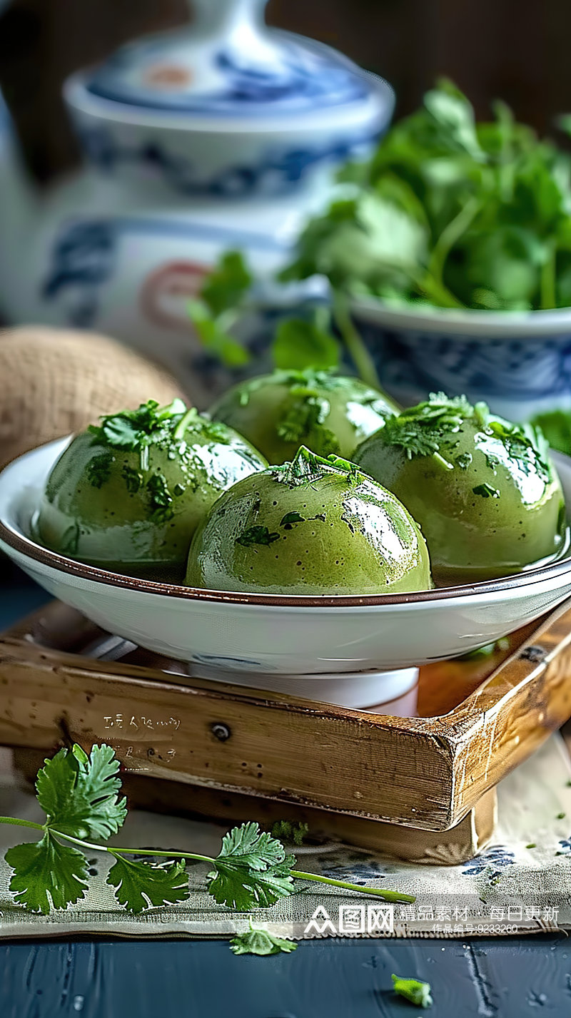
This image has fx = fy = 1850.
> depth of pixel (524, 726)
(Unit: centimetres) A rough figure will do. Digits only.
50
> how far away is pixel (316, 563) from the camera in this shot
(Unit: centimetres) A rough figure will do. Digits only.
46
> Need depth of pixel (118, 727) from the camera. (Unit: centimetres) A rough figure will do. Digits only.
50
> Is the gap between the camera and pixel (133, 732) smaller than 25 cm? Answer yes or no.
no
